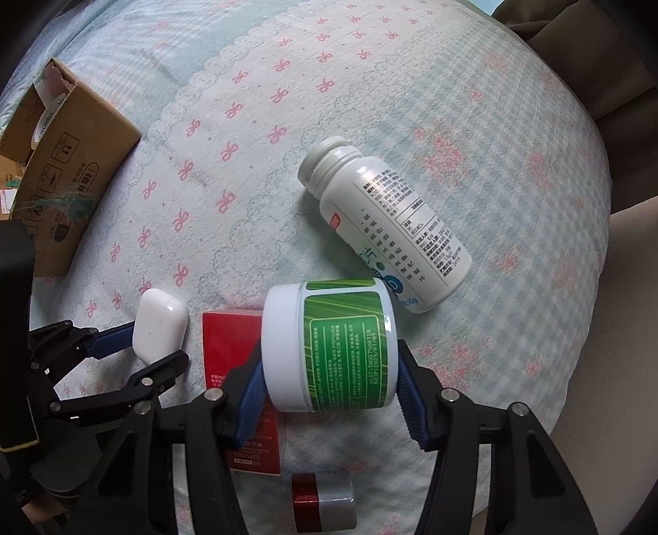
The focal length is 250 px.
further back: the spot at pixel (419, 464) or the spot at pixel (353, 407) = the spot at pixel (419, 464)
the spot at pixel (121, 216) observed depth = 0.154 m
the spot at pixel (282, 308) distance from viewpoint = 0.105 m
